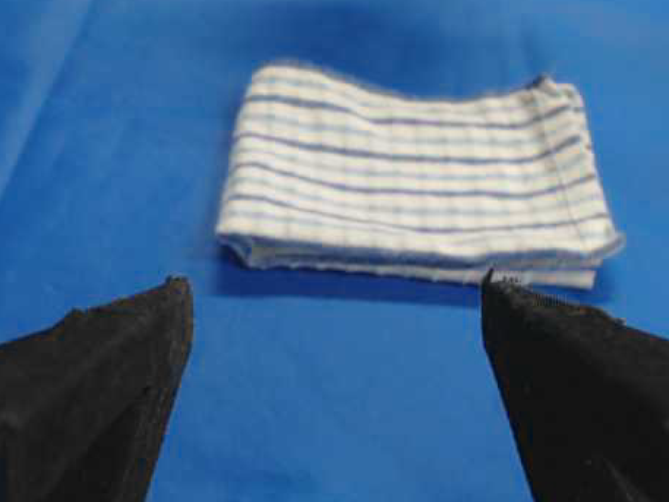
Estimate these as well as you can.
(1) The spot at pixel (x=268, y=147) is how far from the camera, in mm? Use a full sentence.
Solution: From the viewpoint of this photo, the spot at pixel (x=268, y=147) is 470 millimeters away.
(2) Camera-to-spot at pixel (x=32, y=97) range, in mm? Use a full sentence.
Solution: From the lens, the spot at pixel (x=32, y=97) is about 515 millimeters away.
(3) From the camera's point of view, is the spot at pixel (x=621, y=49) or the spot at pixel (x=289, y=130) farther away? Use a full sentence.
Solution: Between the spot at pixel (x=289, y=130) and the spot at pixel (x=621, y=49), the greater distance from the camera belongs to the spot at pixel (x=621, y=49).
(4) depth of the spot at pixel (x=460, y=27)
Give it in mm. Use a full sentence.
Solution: In camera coordinates, the spot at pixel (x=460, y=27) has a depth of 592 millimeters.
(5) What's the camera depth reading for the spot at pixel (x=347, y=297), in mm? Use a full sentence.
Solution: The spot at pixel (x=347, y=297) has a depth from the camera of 422 millimeters.
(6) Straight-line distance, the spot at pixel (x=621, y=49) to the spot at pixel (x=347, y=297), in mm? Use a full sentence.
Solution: A straight line from the spot at pixel (x=621, y=49) to the spot at pixel (x=347, y=297) would be 278 millimeters long.
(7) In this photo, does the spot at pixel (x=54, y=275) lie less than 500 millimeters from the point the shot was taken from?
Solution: Yes
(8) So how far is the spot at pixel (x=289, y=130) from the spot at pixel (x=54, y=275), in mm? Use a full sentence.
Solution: The actual distance between the spot at pixel (x=289, y=130) and the spot at pixel (x=54, y=275) is close to 142 millimeters.
